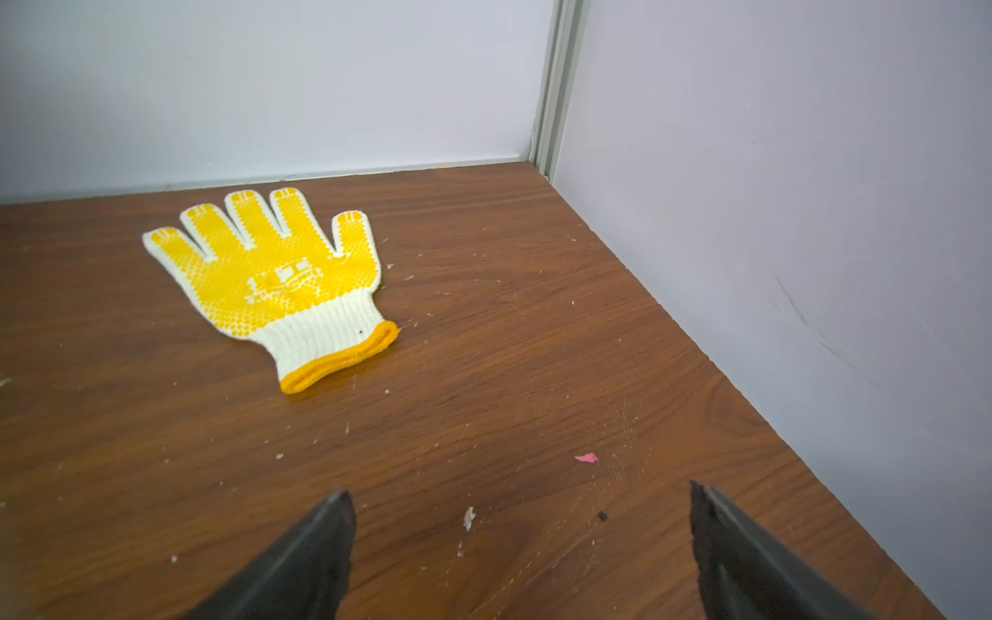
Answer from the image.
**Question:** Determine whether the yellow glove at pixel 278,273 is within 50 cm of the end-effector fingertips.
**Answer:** Yes.

